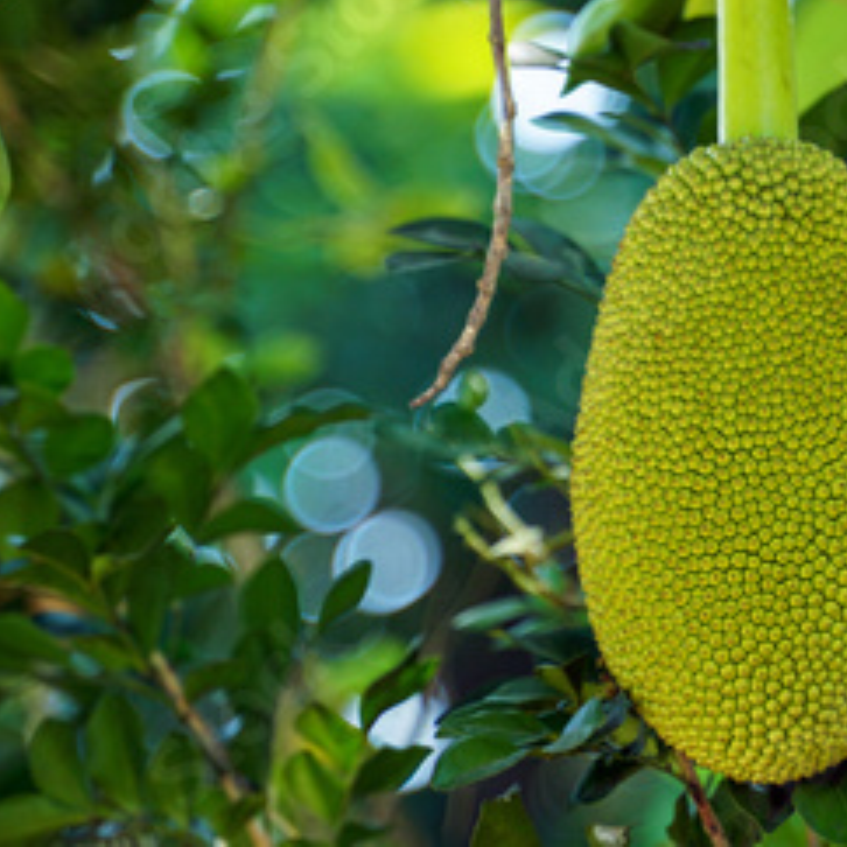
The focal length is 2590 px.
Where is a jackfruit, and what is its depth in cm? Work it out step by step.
Position in the image: (761, 463)
Opposite edges: (747, 141), (768, 778)
Span in the image = √((768 - 747)² + (778 - 141)²) = 637 px
True span ≈ 28.0 cm
Depth = focal length · true span / span in the image = 2590 · 28.0 / 637 = 113.8 cm
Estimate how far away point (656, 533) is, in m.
1.13
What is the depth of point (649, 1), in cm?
134.6
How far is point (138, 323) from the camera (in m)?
1.85
